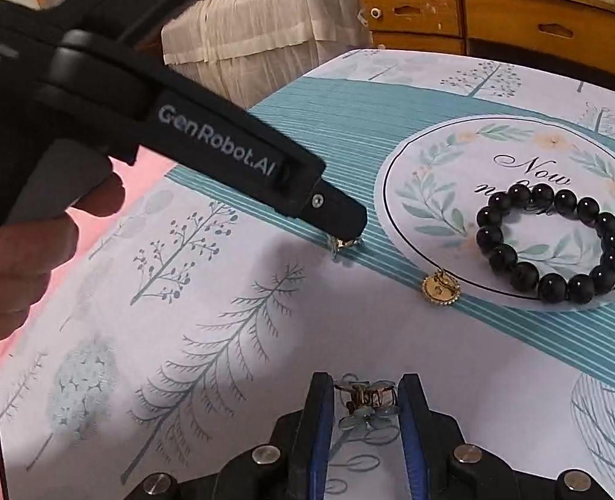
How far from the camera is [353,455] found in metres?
0.130

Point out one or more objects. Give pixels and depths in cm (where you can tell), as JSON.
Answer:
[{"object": "wooden dresser", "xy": [555, 29], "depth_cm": 57.6}, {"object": "flower earring", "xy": [368, 396]}]

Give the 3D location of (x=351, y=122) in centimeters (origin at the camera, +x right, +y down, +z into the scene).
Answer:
(3.8, -12.0, 32.2)

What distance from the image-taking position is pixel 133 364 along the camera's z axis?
8.01 inches

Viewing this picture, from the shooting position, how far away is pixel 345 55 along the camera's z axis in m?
0.494

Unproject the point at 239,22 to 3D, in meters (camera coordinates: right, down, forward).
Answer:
(-0.309, -0.933, 1.252)

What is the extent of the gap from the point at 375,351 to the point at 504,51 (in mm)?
920

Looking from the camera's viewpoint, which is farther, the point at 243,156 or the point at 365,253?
the point at 365,253

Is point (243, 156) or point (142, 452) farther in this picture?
point (142, 452)

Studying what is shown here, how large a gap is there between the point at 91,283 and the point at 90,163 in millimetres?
221

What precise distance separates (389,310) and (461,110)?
0.732ft

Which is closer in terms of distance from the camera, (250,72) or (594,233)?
(594,233)

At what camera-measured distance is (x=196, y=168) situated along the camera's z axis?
9.0 cm

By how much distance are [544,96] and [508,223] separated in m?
0.211

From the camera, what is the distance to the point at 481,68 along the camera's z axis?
35.9cm

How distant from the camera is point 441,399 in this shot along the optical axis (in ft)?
0.442

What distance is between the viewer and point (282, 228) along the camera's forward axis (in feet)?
0.797

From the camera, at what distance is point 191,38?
5.183 feet
